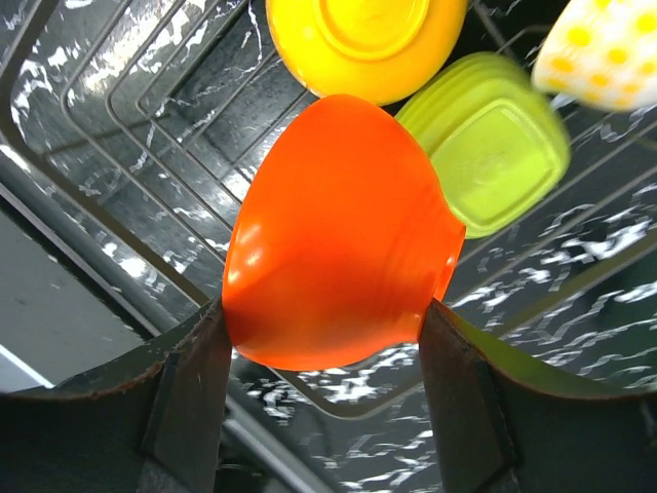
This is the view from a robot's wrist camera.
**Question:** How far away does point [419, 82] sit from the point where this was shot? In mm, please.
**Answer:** 216

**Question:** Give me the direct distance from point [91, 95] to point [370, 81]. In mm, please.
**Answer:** 201

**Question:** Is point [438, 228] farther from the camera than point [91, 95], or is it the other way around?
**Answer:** point [91, 95]

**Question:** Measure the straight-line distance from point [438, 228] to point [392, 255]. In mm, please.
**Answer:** 20

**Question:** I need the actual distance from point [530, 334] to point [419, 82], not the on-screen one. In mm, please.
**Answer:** 246

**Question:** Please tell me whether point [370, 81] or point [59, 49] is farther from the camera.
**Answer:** point [59, 49]

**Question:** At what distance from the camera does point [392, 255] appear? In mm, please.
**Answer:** 121

